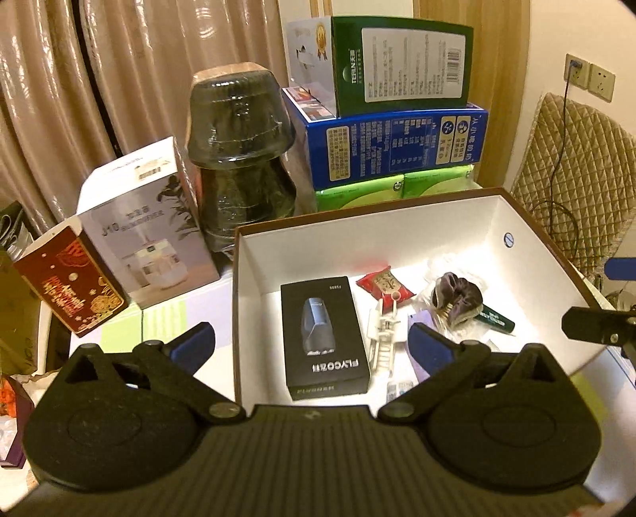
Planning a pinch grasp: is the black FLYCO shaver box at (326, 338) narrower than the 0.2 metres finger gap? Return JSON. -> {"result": true}
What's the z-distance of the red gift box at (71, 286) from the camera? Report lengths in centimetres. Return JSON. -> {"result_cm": 29.4}
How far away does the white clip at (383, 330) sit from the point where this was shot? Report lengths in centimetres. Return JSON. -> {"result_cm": 29.1}
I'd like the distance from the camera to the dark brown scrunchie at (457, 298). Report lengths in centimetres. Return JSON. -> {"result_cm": 29.7}
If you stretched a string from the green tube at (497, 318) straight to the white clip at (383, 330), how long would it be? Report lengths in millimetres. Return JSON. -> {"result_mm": 150}
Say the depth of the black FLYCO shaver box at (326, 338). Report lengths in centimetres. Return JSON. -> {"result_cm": 28.7}
